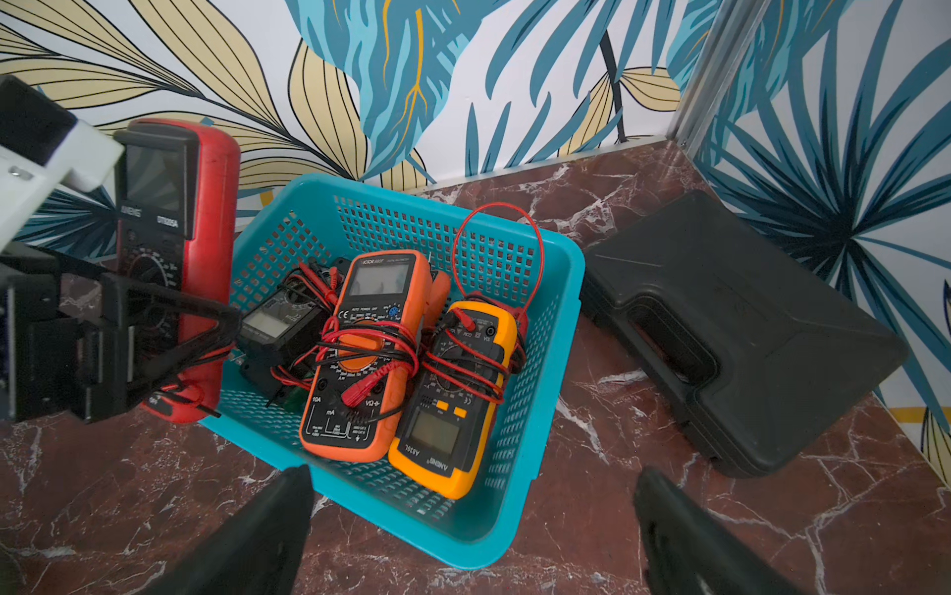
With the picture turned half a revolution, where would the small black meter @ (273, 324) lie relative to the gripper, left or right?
right
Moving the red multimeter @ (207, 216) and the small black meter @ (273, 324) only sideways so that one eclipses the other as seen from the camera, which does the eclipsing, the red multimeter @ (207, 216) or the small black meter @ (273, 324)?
the red multimeter
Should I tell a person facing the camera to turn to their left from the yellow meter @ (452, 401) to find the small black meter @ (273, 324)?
no
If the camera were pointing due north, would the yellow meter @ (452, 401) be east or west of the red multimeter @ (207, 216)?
east
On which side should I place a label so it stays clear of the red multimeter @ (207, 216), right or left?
right
